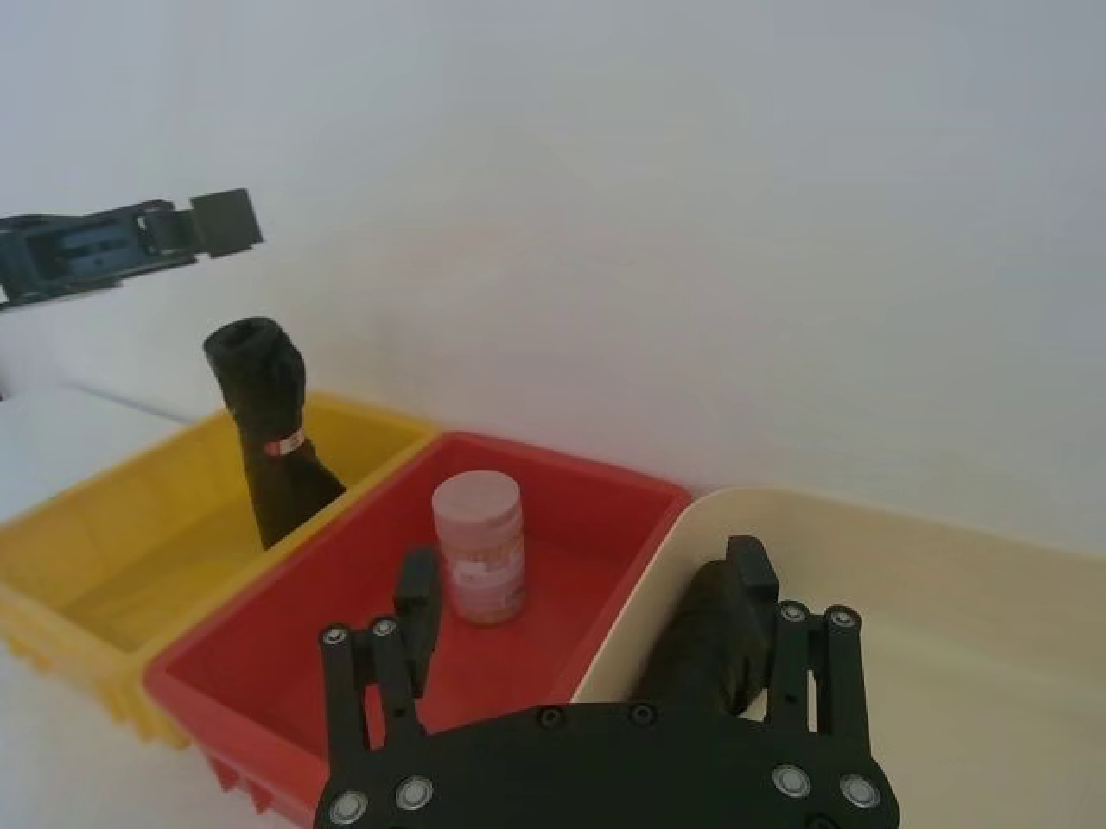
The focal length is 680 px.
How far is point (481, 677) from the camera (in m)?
0.371
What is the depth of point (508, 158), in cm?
38.2
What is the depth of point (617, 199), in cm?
36.4
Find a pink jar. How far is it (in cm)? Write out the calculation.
Pixel: (477, 505)
Opposite edges: (473, 472), (486, 624)
Size in the image = √((486 - 473)² + (624 - 472)²) = 153 px
Actual size ≈ 9.0 cm
Distance = focal length × actual size / size in the image = 680 × 9.0 / 153 = 40.0 cm
